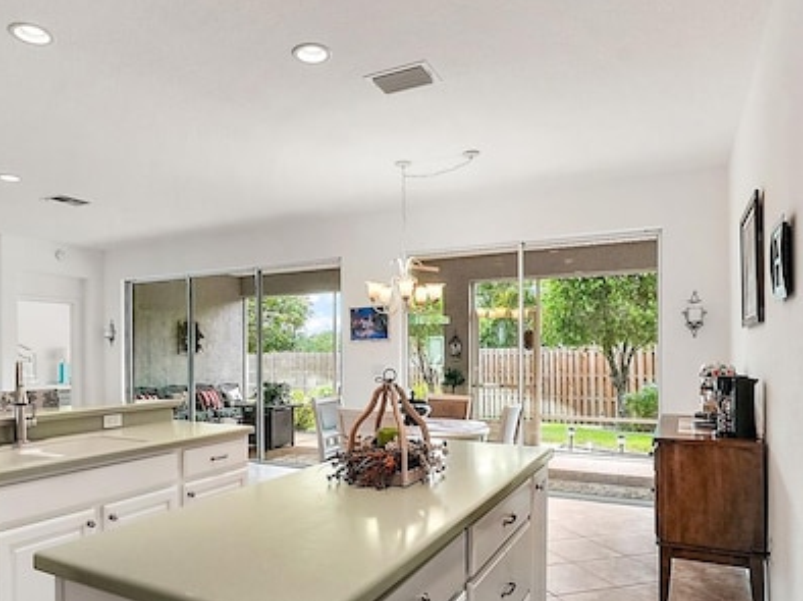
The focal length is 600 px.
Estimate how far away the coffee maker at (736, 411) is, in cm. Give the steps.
Endpoints: (736, 374), (736, 438)
Physical size ≈ 31.0 cm
Size in pixels = 438 - 374 = 64 px
Depth = focal length * physical size / size in pixels = 600 * 31.0 / 64 = 290.6 cm
